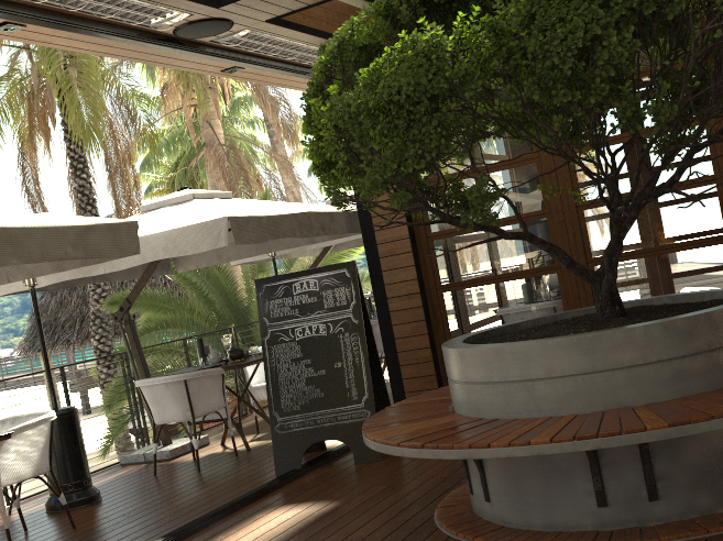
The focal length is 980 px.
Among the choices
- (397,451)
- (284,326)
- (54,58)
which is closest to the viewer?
(397,451)

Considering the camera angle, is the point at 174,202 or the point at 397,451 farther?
the point at 174,202

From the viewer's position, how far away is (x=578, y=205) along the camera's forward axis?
7694mm

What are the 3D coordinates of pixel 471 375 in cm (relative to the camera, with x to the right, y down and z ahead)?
(51, 48, 449)

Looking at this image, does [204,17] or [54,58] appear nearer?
[204,17]

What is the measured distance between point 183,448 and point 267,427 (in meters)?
1.03

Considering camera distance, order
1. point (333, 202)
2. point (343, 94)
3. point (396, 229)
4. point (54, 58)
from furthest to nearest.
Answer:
point (54, 58) → point (396, 229) → point (333, 202) → point (343, 94)

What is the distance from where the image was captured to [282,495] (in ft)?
20.2

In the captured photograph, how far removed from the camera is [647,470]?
4.03 metres

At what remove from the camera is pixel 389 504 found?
17.6 feet

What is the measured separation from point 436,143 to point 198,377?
4529mm

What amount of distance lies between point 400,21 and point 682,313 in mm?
1888

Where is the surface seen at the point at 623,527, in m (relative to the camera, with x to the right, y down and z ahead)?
(1.10, 1.08, 4.08)

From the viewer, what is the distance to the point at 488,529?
4.44 meters

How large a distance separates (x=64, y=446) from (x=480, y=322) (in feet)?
11.3

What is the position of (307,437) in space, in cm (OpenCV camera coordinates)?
(-38, 117, 682)

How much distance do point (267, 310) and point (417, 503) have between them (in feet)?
7.51

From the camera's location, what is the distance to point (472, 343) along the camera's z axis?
200 inches

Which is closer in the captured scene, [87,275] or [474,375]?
[474,375]

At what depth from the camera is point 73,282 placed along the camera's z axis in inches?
349

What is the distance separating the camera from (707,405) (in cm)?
377

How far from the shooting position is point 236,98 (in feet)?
155

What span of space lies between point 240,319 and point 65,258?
9.72m
